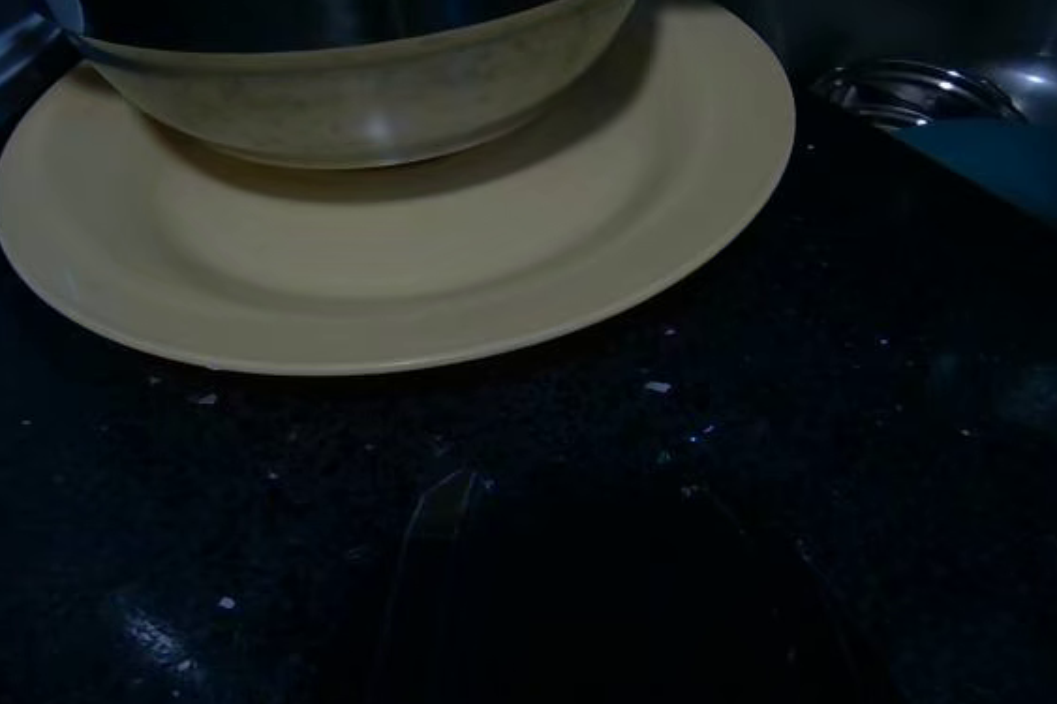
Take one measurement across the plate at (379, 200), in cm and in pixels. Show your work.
True span: about 19.4 cm
Endpoints: (5, 252), (793, 143)
Span in pixels = sqrt((793 - 5)^2 + (252 - 143)^2) = 796 px
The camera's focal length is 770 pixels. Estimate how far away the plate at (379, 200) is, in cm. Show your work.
Distance from the camera = focal length * true span / span in pixels = 770 * 19.4 / 796 = 18.8 cm
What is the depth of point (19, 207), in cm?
19.1
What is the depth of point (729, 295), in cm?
18.0
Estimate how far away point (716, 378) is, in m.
0.16
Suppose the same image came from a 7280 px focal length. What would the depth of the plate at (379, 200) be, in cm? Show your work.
Distance from the camera = focal length * true span / span in pixels = 7280 * 19.4 / 796 = 177.4 cm
